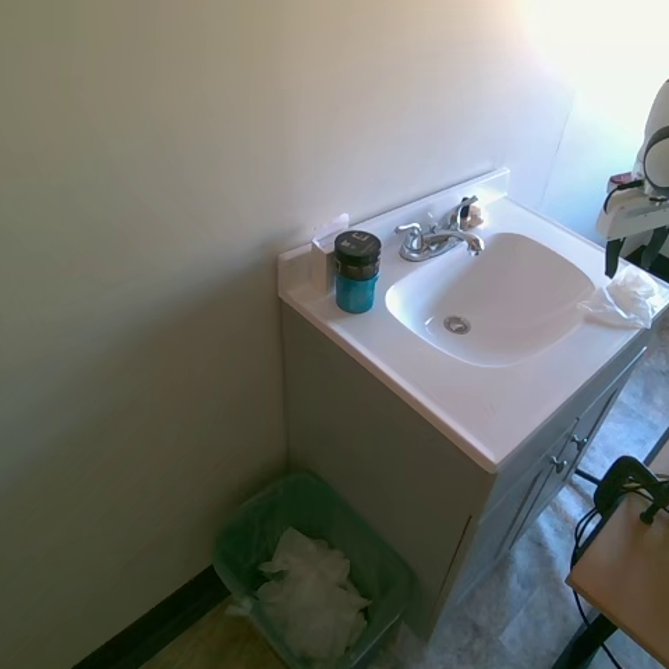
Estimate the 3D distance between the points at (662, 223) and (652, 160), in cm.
23.0
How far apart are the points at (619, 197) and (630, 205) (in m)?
0.024
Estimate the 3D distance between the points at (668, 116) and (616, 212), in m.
0.155
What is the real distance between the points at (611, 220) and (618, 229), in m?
0.028
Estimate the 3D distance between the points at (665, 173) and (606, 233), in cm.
17.7
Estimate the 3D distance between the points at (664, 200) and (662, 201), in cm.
0.3
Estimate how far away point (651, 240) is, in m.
1.018
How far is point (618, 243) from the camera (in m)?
0.956
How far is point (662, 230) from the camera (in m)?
0.987
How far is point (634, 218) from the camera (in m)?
0.924
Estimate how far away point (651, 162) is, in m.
0.764
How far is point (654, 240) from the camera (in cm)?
101.1
